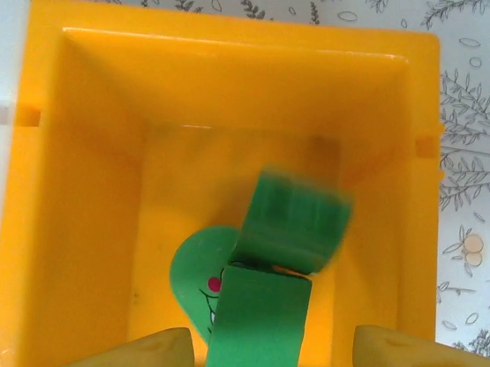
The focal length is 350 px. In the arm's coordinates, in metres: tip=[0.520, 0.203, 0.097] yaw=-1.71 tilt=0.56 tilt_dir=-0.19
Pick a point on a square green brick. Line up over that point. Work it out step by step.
Square green brick: at (258, 333)
Where the gripper would land: (270, 324)
Gap right in the image ≈ -0.005 m
Gap up in the image ≈ -0.003 m
Image right, in the arm's axes = (cos(yaw), sin(yaw)) = (cos(-1.71), sin(-1.71)) = (-0.139, -0.990)
Image up, in the arm's axes = (-sin(yaw), cos(yaw)) = (0.990, -0.139)
Move = gap right × image right + gap up × image up = -0.005 × (-0.139, -0.990) + (-0.003) × (0.990, -0.139) = (-0.002, 0.005) m
New position = tip + move = (0.520, 0.203) + (-0.002, 0.005) = (0.518, 0.208) m
Length of the move = √((-0.002)² + 0.005²) = 0.005 m
Already lined up (within 0.02 m)? 0.005 < 0.02, so yes
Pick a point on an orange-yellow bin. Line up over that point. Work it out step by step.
Orange-yellow bin: at (155, 112)
Where the gripper would land: (270, 324)
Gap right in the image ≈ -0.049 m
Gap up in the image ≈ 0.088 m
Image right, in the arm's axes = (cos(yaw), sin(yaw)) = (cos(-1.71), sin(-1.71)) = (-0.139, -0.990)
Image up, in the arm's axes = (-sin(yaw), cos(yaw)) = (0.990, -0.139)
Move = gap right × image right + gap up × image up = -0.049 × (-0.139, -0.990) + 0.088 × (0.990, -0.139) = (0.094, 0.036) m
New position = tip + move = (0.520, 0.203) + (0.094, 0.036) = (0.614, 0.239) m
Length of the move = √(0.094² + 0.036²) = 0.101 m
Already lined up (within 0.02 m)? 0.101 ≥ 0.02, so no
